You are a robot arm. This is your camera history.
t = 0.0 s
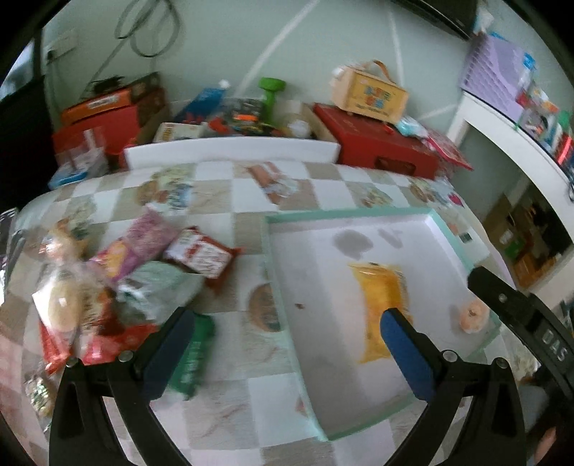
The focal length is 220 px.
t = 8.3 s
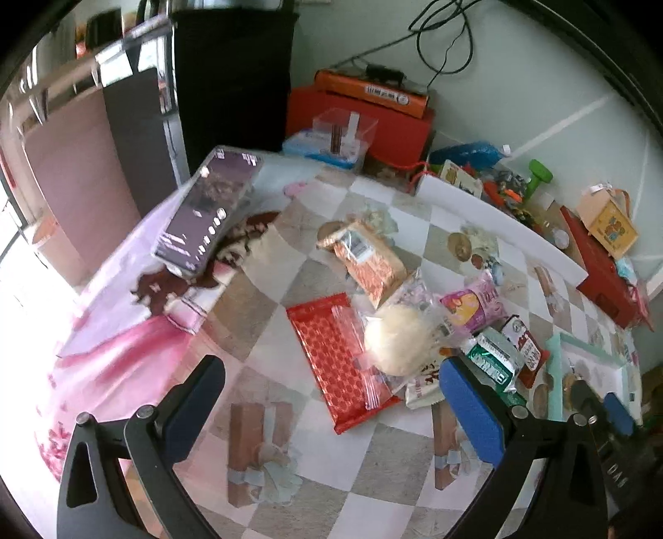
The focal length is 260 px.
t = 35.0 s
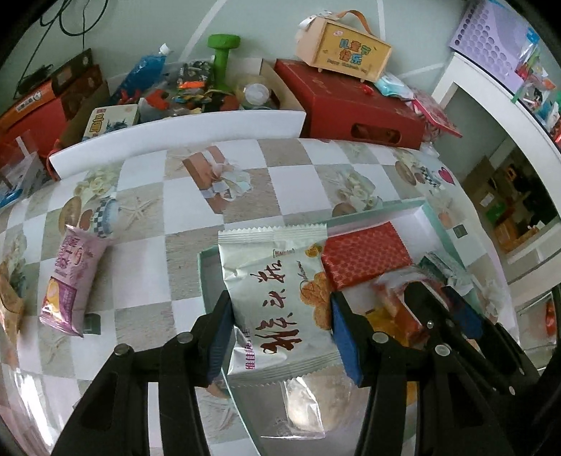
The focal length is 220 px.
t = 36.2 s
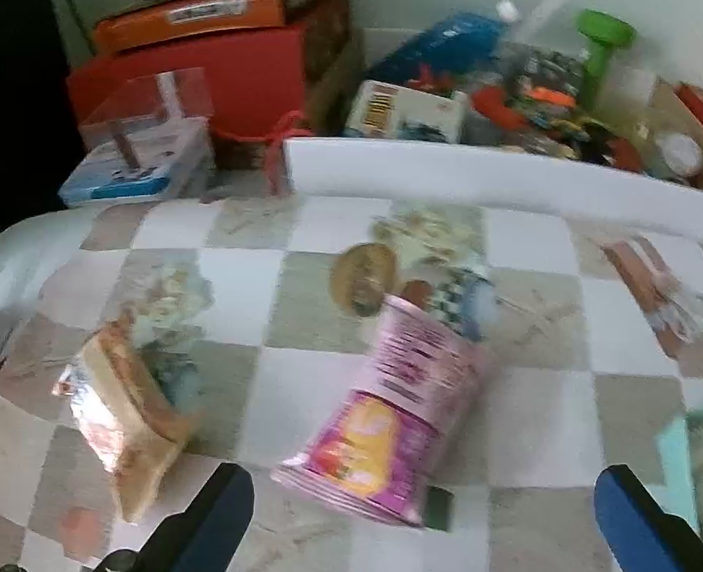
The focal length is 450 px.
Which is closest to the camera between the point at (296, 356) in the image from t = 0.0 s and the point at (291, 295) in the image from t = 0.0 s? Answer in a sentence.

The point at (296, 356) in the image from t = 0.0 s sits closer.

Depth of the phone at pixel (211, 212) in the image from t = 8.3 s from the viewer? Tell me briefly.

Somewhere near 0.250 m.

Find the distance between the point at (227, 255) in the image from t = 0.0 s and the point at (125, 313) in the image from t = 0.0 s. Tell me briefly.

It comes to 0.126 m.

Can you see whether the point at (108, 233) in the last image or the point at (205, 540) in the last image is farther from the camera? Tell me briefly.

I think the point at (108, 233) in the last image.

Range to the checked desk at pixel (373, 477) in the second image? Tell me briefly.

That's 0.161 m.

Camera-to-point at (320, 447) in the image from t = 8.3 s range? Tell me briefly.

Approximately 0.173 m.

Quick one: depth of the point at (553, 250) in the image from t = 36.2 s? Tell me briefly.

0.267 m or so.

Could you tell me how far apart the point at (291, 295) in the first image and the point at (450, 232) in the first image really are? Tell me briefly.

I'd say 0.276 m.

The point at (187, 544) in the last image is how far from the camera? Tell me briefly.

About 0.074 m.

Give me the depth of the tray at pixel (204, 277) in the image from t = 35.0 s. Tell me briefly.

Roughly 0.161 m.

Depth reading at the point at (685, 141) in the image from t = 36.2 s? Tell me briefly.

About 0.316 m from the camera.

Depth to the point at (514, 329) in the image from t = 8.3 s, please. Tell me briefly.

Roughly 0.231 m from the viewpoint.

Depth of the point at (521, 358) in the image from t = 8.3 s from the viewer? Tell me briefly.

About 0.196 m.

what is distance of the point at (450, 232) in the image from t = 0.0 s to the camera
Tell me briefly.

0.283 m or so.

